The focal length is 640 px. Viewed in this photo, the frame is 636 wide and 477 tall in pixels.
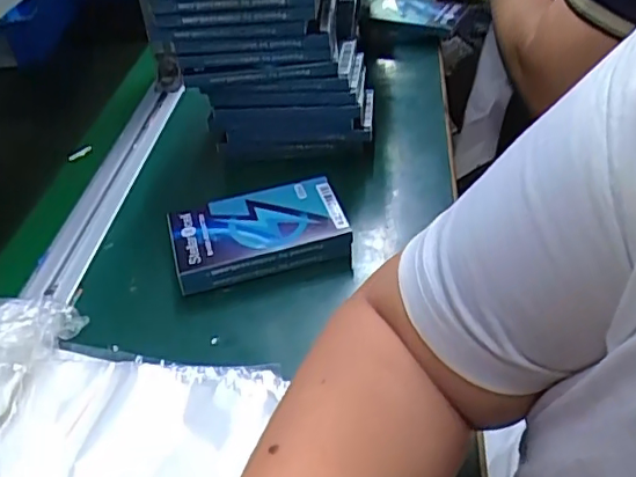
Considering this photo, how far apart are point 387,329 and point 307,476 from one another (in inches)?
2.87

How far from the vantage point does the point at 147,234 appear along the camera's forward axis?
57.9 centimetres

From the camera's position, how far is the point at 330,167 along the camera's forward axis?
24.61 inches

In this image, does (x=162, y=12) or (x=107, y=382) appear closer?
(x=107, y=382)

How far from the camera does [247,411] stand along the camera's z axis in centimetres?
38.8

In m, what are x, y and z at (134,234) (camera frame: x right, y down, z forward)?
(-0.163, -0.004, 0.574)

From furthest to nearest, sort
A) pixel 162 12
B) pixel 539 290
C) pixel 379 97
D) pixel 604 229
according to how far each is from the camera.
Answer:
pixel 379 97 → pixel 162 12 → pixel 539 290 → pixel 604 229

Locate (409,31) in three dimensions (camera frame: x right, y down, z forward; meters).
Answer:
(0.116, -0.262, 0.817)

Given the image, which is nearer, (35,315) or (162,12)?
(35,315)

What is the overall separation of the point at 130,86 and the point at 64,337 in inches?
17.91

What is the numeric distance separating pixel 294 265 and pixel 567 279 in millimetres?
295

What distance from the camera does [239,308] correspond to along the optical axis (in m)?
0.482

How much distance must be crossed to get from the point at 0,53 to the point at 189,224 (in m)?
0.417

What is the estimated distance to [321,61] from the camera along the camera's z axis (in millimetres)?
548

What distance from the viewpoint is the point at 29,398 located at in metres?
0.394

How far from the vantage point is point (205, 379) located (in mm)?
409

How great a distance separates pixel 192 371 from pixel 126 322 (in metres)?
0.088

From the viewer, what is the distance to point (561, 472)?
0.236m

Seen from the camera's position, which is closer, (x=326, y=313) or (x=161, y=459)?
(x=161, y=459)

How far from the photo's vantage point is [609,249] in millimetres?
205

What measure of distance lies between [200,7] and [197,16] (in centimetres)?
1.1

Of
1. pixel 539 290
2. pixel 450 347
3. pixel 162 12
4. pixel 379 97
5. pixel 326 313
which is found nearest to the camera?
pixel 539 290

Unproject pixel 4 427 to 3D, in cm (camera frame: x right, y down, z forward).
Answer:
(-18.4, 11.1, 37.8)
